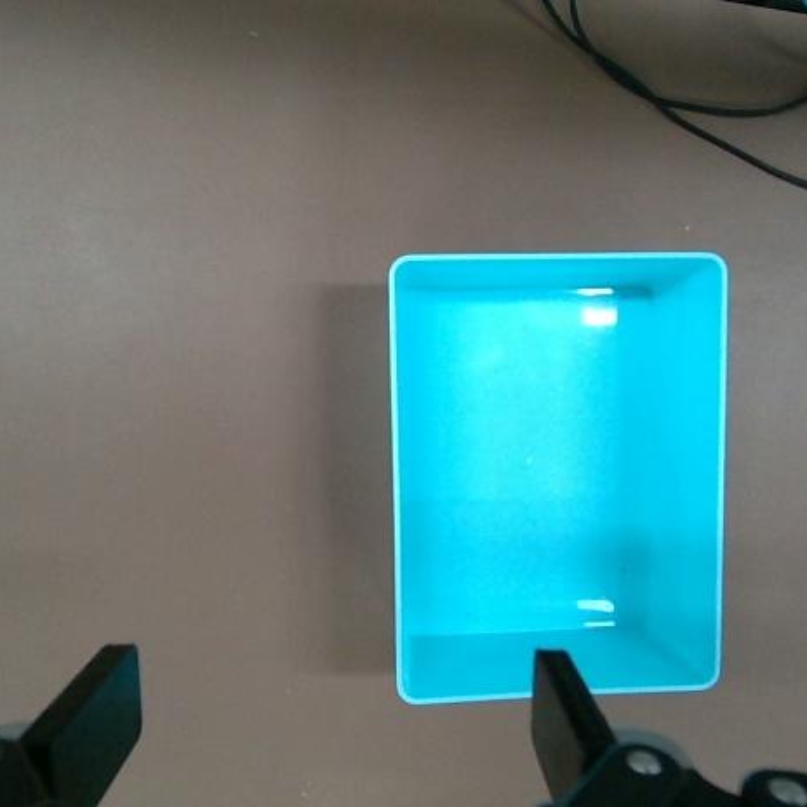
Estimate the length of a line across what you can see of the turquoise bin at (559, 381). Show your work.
Real size ≈ 25.2 cm
Edges: (395, 479), (722, 476)
Apparent size = √((722 − 395)² + (479 − 476)²) = 327 px
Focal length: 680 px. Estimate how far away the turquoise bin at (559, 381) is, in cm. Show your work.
Distance from the camera = focal length × real size / apparent size = 680 × 25.2 / 327 = 52.4 cm
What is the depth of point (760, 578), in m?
0.596
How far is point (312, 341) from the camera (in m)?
0.562
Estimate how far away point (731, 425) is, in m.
0.585
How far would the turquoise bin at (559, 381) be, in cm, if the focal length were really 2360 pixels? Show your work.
Distance from the camera = focal length × real size / apparent size = 2360 × 25.2 / 327 = 181.9 cm
